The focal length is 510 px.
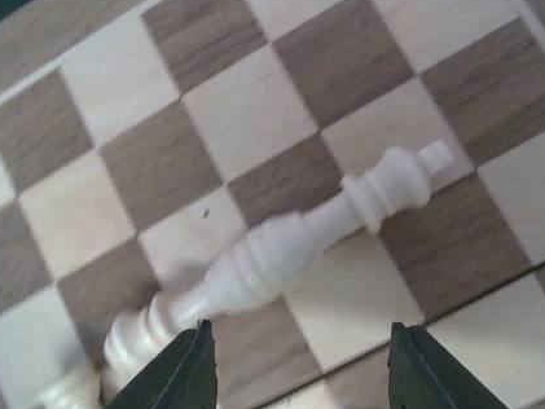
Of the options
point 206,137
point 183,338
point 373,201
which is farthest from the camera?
point 206,137

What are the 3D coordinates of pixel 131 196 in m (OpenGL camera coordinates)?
(-0.042, 0.003, -0.151)

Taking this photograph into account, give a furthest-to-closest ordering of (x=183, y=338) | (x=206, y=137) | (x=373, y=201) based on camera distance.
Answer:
(x=206, y=137) > (x=373, y=201) > (x=183, y=338)

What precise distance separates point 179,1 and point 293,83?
0.145ft

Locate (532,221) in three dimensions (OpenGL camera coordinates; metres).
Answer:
(0.067, -0.004, -0.128)

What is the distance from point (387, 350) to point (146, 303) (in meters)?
0.07

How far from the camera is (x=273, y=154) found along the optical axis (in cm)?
14.2

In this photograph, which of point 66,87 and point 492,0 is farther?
point 66,87

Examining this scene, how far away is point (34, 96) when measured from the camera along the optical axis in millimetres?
160

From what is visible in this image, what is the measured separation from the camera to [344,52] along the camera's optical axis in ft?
0.46

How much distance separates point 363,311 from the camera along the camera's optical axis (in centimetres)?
13.6

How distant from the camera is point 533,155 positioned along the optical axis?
0.13 meters

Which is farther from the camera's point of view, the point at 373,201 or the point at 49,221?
the point at 49,221

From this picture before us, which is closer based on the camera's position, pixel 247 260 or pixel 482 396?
pixel 482 396

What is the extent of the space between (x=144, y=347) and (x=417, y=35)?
0.362ft

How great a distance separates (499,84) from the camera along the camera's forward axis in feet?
0.43

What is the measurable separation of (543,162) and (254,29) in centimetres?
8.7

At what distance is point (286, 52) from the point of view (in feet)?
0.47

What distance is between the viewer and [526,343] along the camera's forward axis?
0.418 ft

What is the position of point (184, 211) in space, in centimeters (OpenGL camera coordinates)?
(-2.5, -0.2, -14.8)

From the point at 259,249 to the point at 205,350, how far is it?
4.2 cm

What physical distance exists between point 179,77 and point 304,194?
0.05m

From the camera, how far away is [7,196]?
0.527ft
